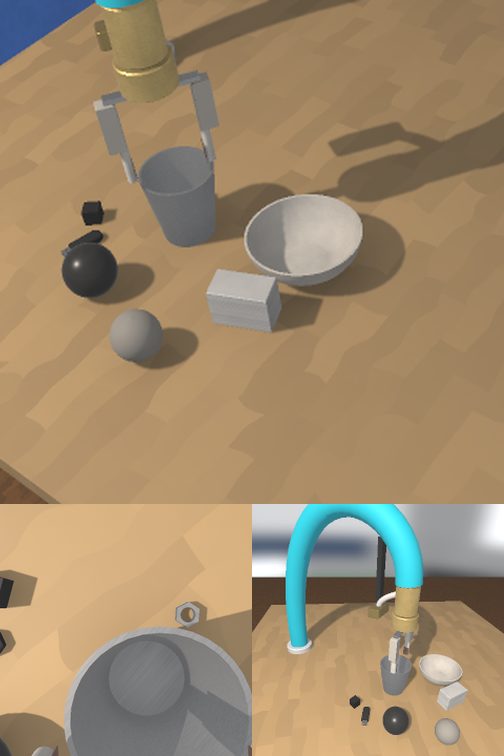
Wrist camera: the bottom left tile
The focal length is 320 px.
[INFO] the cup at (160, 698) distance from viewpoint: 24.0 cm
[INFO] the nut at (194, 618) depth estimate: 23.2 cm
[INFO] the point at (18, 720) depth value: 24.5 cm
